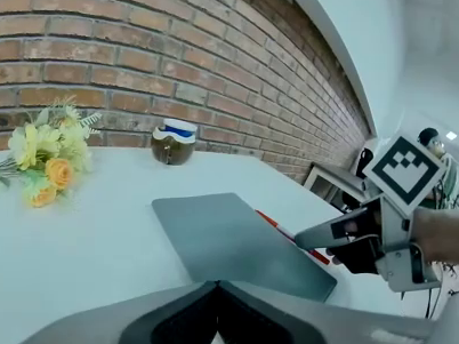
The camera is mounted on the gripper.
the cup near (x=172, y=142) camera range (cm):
33.3
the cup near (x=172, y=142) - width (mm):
89
